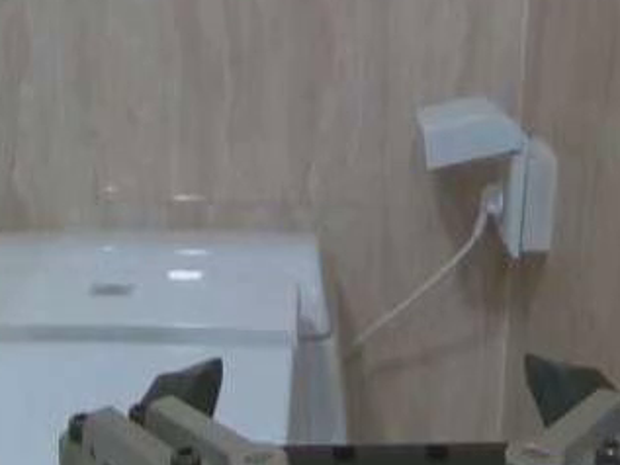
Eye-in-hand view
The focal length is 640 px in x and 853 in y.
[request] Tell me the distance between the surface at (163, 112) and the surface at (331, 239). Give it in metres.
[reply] My estimate is 0.265 m.
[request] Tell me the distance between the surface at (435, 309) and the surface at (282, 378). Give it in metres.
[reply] My estimate is 0.403 m.
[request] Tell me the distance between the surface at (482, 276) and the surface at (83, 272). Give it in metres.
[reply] My estimate is 0.530 m.
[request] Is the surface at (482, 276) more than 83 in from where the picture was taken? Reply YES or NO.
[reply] NO
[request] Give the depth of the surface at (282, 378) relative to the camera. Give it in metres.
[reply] I'd say 0.571 m.
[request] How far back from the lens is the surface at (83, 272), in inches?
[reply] Somewhere near 27.2 in.
